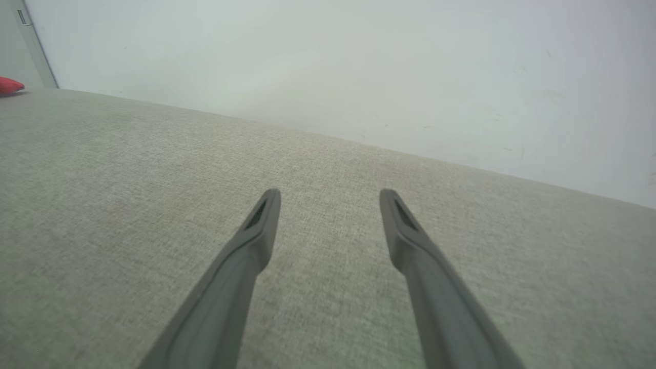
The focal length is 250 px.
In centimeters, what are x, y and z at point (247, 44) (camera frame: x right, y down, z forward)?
(-15.3, -26.1, 46.5)

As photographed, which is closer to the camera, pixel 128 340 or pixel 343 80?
pixel 128 340

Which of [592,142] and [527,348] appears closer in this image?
[527,348]

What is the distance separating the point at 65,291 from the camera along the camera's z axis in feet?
0.327

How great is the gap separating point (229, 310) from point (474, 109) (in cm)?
45.8

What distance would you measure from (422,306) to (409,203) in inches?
4.72

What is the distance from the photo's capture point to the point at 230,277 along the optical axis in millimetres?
71

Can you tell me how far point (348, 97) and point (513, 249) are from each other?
1.223 feet

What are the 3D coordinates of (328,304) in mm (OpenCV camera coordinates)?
(0, 53, 108)

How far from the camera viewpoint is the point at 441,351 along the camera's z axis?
0.182ft

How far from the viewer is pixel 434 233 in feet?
0.504

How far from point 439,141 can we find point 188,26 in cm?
53.5

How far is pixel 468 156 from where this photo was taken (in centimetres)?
44.3

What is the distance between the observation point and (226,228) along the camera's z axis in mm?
140

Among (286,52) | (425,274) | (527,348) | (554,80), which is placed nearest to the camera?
(425,274)

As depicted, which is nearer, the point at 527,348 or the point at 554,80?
the point at 527,348

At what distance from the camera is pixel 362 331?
100 millimetres

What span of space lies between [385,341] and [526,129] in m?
0.449

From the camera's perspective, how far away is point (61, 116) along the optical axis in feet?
0.885

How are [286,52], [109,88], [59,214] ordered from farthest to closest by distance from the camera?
1. [109,88]
2. [286,52]
3. [59,214]

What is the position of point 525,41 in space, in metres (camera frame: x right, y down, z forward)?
(0.280, -0.201, 0.343)

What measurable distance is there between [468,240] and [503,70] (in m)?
0.346

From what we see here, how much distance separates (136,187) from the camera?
0.165 meters
